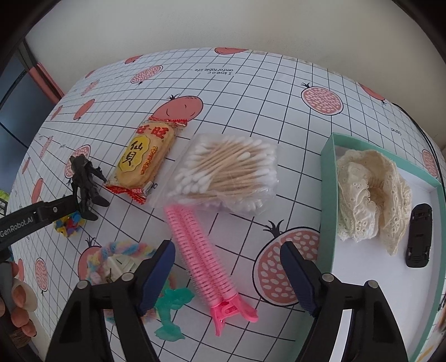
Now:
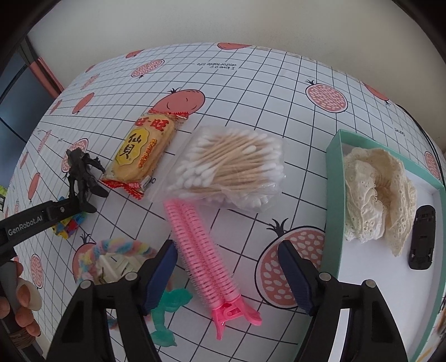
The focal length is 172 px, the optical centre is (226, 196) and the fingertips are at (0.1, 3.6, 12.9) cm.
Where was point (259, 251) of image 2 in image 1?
[256, 251]
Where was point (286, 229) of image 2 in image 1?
[282, 230]
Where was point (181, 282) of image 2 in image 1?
[183, 281]
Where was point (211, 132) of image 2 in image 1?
[208, 140]
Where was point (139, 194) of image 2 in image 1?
[142, 199]
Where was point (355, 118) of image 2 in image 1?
[350, 119]
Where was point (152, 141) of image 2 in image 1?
[153, 148]
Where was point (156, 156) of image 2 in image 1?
[157, 162]
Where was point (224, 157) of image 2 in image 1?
[220, 164]
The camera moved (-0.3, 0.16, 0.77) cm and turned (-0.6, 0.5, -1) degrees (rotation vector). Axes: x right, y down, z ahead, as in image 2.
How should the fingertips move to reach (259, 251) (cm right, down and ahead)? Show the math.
Same point in image 1: (256, 251)
Lens distortion: small
With the camera's turn undone = (256, 251) rotated by (0.6, -0.5, 1) degrees = (253, 249)
Parallax in x = 253 − 259 = -6 px, too small to triangulate
Depth ≈ 12.1 cm
Right of the camera ≈ 2.5 cm
Down from the camera ≈ 4.1 cm
From the fingertips = (right, down, depth) − fingertips = (2.5, 4.1, 12.1) − (0.1, 3.6, 12.9) = (2.4, 0.5, -0.8) cm
Would closing now pinch that exact spot? maybe
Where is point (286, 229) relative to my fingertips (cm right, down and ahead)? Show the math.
Same point in image 1: (282, 230)
Lens distortion: small
With the camera's turn undone = (282, 230) rotated by (0.6, -0.5, 1) degrees = (280, 229)
Parallax in x = 280 − 286 = -6 px, too small to triangulate
Depth ≈ 12.5 cm
Right of the camera ≈ 4.7 cm
Down from the camera ≈ 2.6 cm
From the fingertips = (right, down, depth) − fingertips = (4.7, 2.6, 12.5) − (0.1, 3.6, 12.9) = (4.6, -1.0, -0.4) cm
Would closing now pinch that exact spot? maybe
